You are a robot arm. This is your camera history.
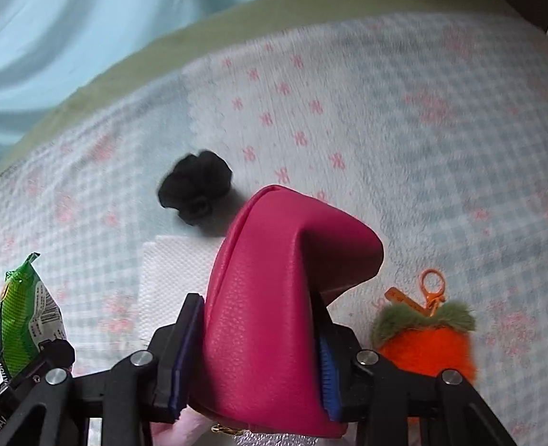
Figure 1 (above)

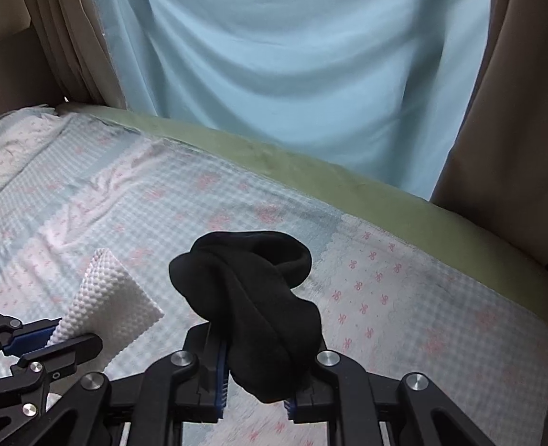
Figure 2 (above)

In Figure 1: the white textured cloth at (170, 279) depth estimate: 10.1 inches
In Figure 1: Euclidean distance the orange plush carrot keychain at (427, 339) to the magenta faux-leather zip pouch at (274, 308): 4.7 inches
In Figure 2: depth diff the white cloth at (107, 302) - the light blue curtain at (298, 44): -20.6 inches
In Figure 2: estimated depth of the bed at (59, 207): 23.4 inches
